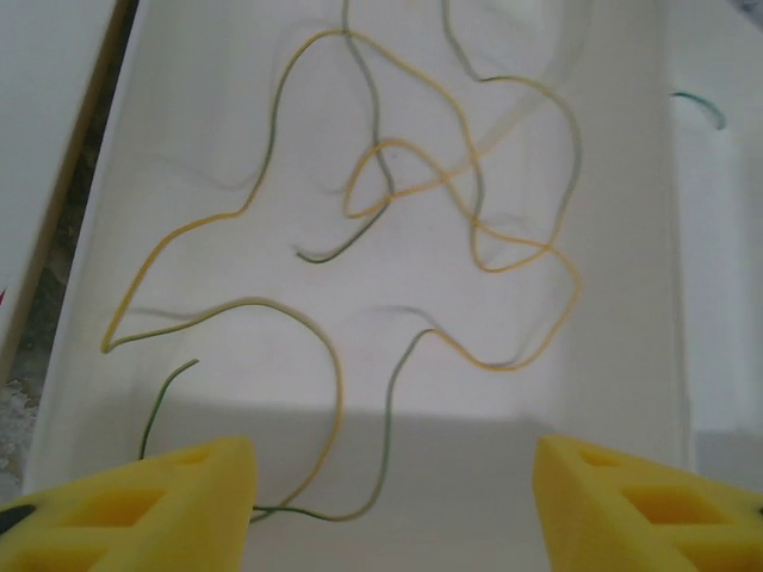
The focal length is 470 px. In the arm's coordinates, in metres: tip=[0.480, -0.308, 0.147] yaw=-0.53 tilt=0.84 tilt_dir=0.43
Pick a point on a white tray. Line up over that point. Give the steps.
White tray: pixel (184, 145)
Going straight down, the gripper lands at: (239, 424)
Gap right in the image ≈ -0.031 m
Gap up in the image ≈ 0.113 m
Image right, in the arm's axes = (cos(yaw), sin(yaw)) = (cos(-0.53), sin(-0.53)) = (0.863, -0.506)
Image up, in the arm's axes = (-sin(yaw), cos(yaw)) = (0.506, 0.863)
Move = gap right * image right + gap up * image up = -0.031 * (0.863, -0.506) + 0.113 * (0.506, 0.863) = (0.030, 0.113) m
Goal = tip + move = (0.480, -0.308) + (0.030, 0.113) = (0.510, -0.195) m
Length of the move = sqrt(0.030^2 + 0.113^2) = 0.117 m
Lined up already (within 0.02 m)? 0.117 >= 0.02, so no
